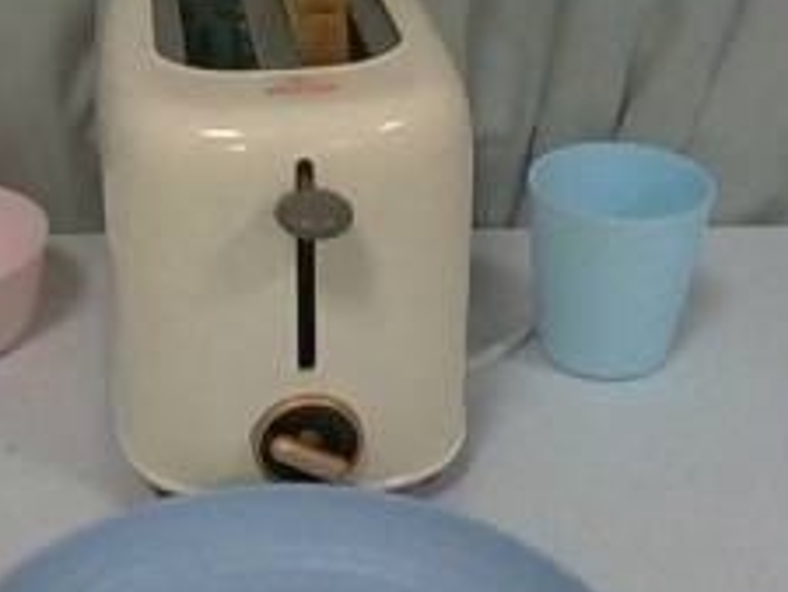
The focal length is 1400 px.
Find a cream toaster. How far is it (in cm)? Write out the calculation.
Location: (292, 204)
Edge pixels: (106, 220), (470, 208)
Apparent size = √((470 − 106)² + (220 − 208)²) = 364 px
Physical size ≈ 12.7 cm
Depth = focal length × physical size ÷ apparent size = 1400 × 12.7 ÷ 364 = 48.8 cm
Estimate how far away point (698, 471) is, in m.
0.549
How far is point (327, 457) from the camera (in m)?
0.495
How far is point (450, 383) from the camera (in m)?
0.511
